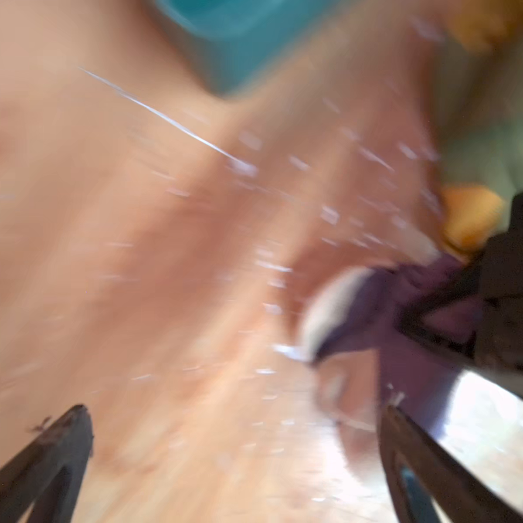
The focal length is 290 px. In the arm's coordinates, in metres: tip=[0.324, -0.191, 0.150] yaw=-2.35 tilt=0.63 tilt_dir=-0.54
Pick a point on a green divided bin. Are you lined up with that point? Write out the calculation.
Green divided bin: at (229, 35)
Where the gripper would land if lowered vertically: (256, 348)
Error right in the picture ≈ -0.008 m
Error up in the picture ≈ 0.178 m
Picture right, in the arm's axes = (cos(yaw), sin(yaw)) = (cos(-2.35), sin(-2.35)) = (-0.703, -0.711)
Picture up, in the arm's axes = (-sin(yaw), cos(yaw)) = (0.711, -0.703)
Move = error right · picture right + error up · picture up = -0.008 · (-0.703, -0.711) + 0.178 · (0.711, -0.703) = (0.132, -0.119) m
Goal = tip + move = (0.324, -0.191) + (0.132, -0.119) = (0.456, -0.310) m
Length of the move = √(0.132² + (-0.119)²) = 0.178 m
Lined up (within 0.02 m)? 0.178 ≥ 0.02, so no
